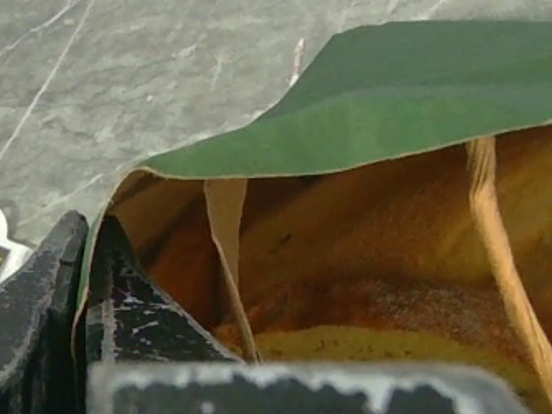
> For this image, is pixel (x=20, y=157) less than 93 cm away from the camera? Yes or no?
Yes
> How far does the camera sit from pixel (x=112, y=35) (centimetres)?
Its depth is about 49.2 cm.
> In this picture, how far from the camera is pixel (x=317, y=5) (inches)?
I'd estimate 18.0 in.
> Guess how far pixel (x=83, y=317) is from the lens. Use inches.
Close to 3.9 in.
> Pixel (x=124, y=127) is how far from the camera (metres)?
The depth is 0.463 m.
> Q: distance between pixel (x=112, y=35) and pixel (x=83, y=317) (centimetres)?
It comes to 42.6 cm.
